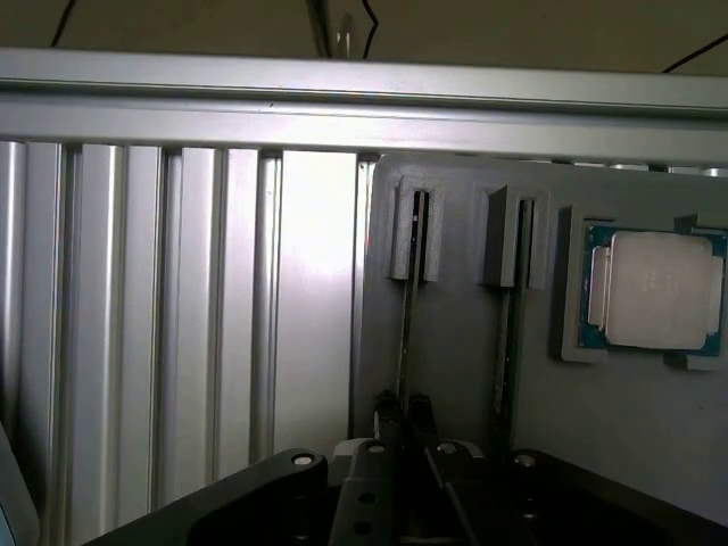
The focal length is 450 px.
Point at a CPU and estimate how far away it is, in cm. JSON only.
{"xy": [655, 291], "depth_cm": 16.0}
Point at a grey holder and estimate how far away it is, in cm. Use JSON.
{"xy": [455, 375], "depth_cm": 17.3}
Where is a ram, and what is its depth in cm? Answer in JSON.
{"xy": [406, 330], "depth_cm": 16.9}
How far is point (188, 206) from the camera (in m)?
0.179
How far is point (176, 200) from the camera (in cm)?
18.1
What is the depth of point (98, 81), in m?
0.176
